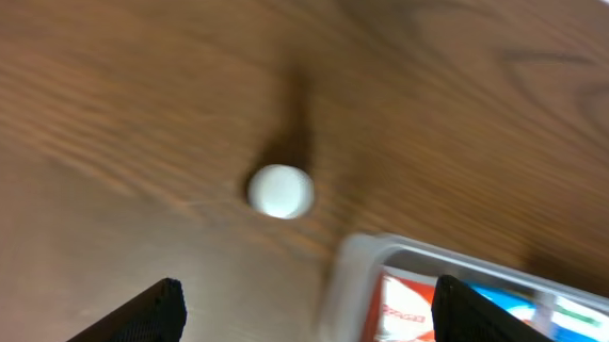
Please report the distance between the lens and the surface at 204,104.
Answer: 0.298 meters.
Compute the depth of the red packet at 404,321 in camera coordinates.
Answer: 0.274 meters.
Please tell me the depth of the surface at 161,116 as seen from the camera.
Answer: 0.293 meters.
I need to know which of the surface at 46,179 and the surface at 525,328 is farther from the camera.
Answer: The surface at 46,179.
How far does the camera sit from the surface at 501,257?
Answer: 0.330 meters.
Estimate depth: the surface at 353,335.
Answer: 0.306 meters.
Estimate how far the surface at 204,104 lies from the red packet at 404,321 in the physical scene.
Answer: 0.243 meters.
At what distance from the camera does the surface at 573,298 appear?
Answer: 0.271 meters.
